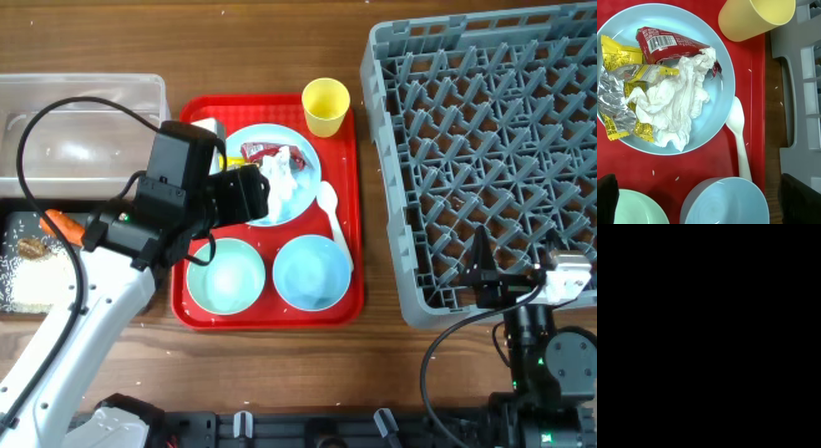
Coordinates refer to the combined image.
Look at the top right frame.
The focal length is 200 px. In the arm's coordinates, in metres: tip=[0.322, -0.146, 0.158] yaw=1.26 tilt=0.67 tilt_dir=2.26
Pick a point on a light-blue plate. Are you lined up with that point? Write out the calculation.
Light-blue plate: pixel (719, 93)
Going straight down, the gripper lands at: (647, 153)
Offset right in the image ~ 0.100 m
Offset up in the image ~ 0.080 m
Image right, in the arm's axes = (cos(yaw), sin(yaw)) = (cos(1.26), sin(1.26)) = (0.306, 0.952)
Image up, in the arm's axes = (-sin(yaw), cos(yaw)) = (-0.952, 0.306)
Move = offset right * image right + offset up * image up = 0.100 * (0.306, 0.952) + 0.080 * (-0.952, 0.306) = (-0.046, 0.120) m
Target = tip + move = (0.322, -0.146) + (-0.046, 0.120) = (0.276, -0.026) m
Length of the move = sqrt((-0.046)**2 + 0.120**2) = 0.129 m
Lined up (within 0.02 m)? 0.129 >= 0.02, so no
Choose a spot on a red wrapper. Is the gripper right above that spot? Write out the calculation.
Red wrapper: pixel (665, 43)
Going straight down, the gripper lands at: (647, 153)
Offset right in the image ~ 0.012 m
Offset up in the image ~ 0.122 m
Image right, in the arm's axes = (cos(yaw), sin(yaw)) = (cos(1.26), sin(1.26)) = (0.306, 0.952)
Image up, in the arm's axes = (-sin(yaw), cos(yaw)) = (-0.952, 0.306)
Move = offset right * image right + offset up * image up = 0.012 * (0.306, 0.952) + 0.122 * (-0.952, 0.306) = (-0.112, 0.049) m
Target = tip + move = (0.322, -0.146) + (-0.112, 0.049) = (0.210, -0.097) m
Length of the move = sqrt((-0.112)**2 + 0.049**2) = 0.122 m
Lined up (within 0.02 m)? 0.122 >= 0.02, so no
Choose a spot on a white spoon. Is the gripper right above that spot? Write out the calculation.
White spoon: pixel (740, 137)
Going straight down, the gripper lands at: (647, 153)
Offset right in the image ~ 0.132 m
Offset up in the image ~ 0.017 m
Image right, in the arm's axes = (cos(yaw), sin(yaw)) = (cos(1.26), sin(1.26)) = (0.306, 0.952)
Image up, in the arm's axes = (-sin(yaw), cos(yaw)) = (-0.952, 0.306)
Move = offset right * image right + offset up * image up = 0.132 * (0.306, 0.952) + 0.017 * (-0.952, 0.306) = (0.024, 0.131) m
Target = tip + move = (0.322, -0.146) + (0.024, 0.131) = (0.346, -0.015) m
Length of the move = sqrt(0.024**2 + 0.131**2) = 0.133 m
Lined up (within 0.02 m)? 0.133 >= 0.02, so no
